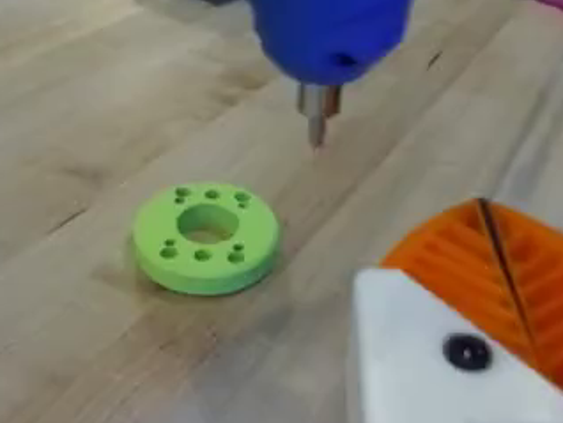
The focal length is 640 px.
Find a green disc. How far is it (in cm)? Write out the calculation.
Pixel: (206, 227)
Edges: (133, 238), (278, 238)
Span in the image = 278 − 133 = 145 px
Physical span ≈ 8.6 cm
Depth = focal length × physical span ÷ span in the image = 640 × 8.6 ÷ 145 = 38.0 cm
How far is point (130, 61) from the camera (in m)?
0.592
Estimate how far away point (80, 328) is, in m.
0.349
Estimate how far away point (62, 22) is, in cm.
63.6
